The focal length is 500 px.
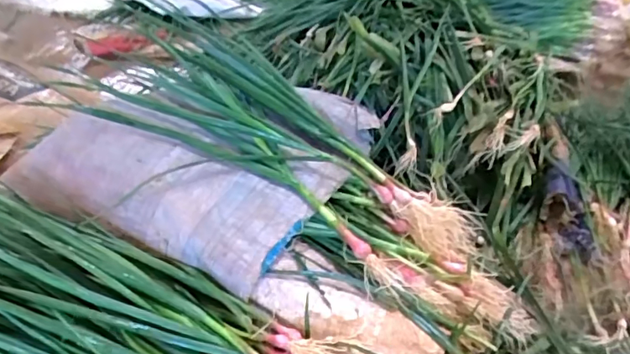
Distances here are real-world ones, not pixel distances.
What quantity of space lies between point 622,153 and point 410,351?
1.999 ft

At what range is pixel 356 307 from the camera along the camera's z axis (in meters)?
0.511

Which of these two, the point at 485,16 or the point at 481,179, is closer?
the point at 481,179

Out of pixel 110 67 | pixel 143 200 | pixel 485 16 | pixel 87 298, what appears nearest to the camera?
pixel 87 298

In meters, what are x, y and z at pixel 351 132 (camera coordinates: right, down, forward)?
(0.051, -0.064, 0.719)

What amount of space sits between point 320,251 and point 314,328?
0.094m

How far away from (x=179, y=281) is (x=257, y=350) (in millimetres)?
111

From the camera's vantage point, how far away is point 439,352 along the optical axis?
49.3cm

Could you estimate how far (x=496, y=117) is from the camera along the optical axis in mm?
729

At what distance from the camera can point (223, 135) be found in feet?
2.017

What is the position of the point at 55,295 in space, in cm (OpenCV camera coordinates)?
(-24.2, 11.1, 45.9)

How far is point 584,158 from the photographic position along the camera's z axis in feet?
2.858

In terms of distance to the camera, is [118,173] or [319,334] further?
[118,173]

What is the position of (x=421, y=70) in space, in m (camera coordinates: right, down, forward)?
(0.159, -0.159, 0.756)

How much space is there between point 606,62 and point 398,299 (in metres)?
1.057

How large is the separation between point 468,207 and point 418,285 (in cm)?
20.1

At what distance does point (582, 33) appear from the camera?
130.8 cm

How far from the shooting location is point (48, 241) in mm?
501

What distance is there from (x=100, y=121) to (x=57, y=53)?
0.750 meters

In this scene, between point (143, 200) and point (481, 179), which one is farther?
point (481, 179)

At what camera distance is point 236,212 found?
56.1cm

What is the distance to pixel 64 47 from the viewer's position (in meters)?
1.284

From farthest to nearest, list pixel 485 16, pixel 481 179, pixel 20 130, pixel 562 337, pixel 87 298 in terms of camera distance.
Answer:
pixel 485 16, pixel 20 130, pixel 481 179, pixel 562 337, pixel 87 298
